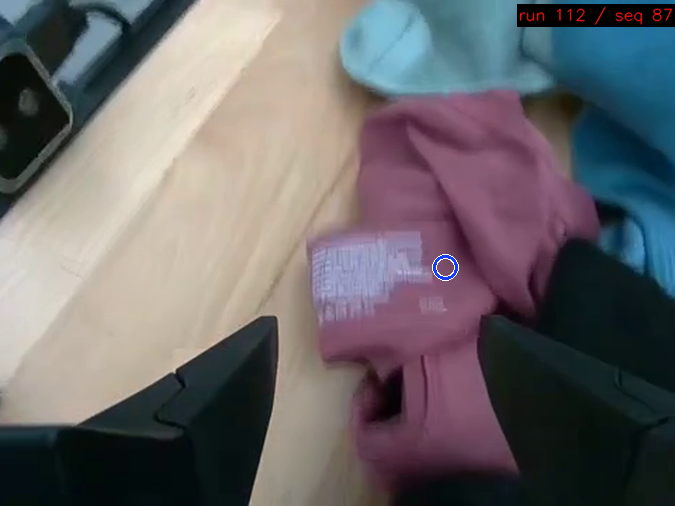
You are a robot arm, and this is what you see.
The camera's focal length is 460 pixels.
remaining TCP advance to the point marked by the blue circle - 2 inches.
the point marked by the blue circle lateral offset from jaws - Right 1 inch.
